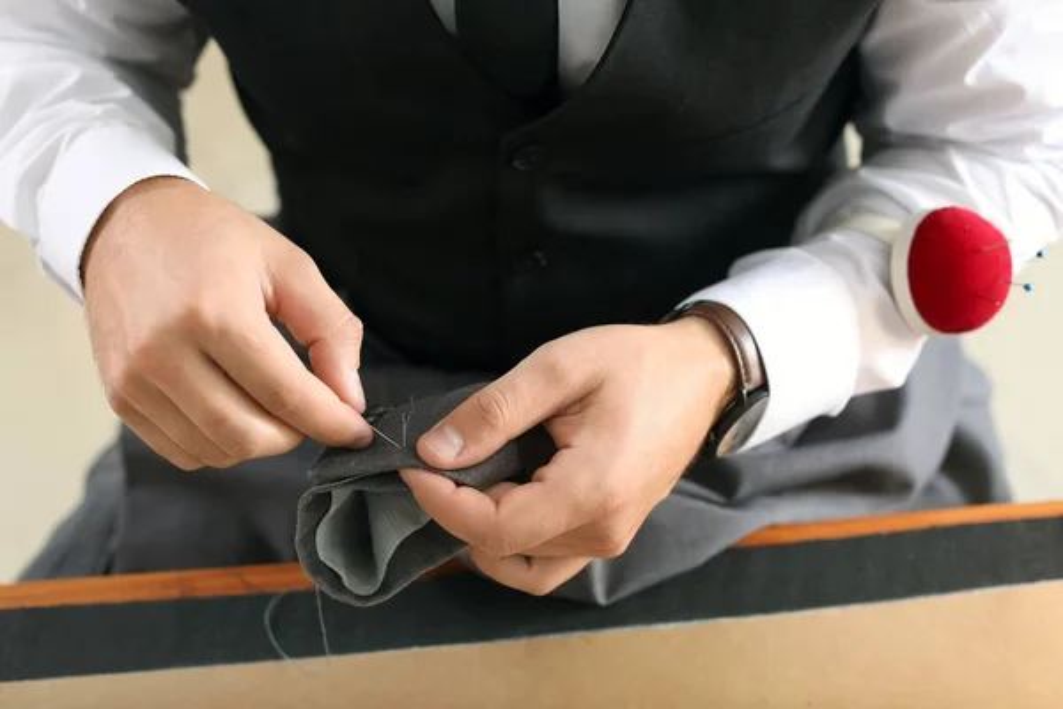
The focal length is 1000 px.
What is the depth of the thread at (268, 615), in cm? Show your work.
Edge pixels: (316, 588), (316, 673)
True size ≈ 4.9 cm
Size in the image = 673 - 588 = 85 px
Distance from the camera = focal length × true size / size in the image = 1000 × 4.9 / 85 = 57.6 cm
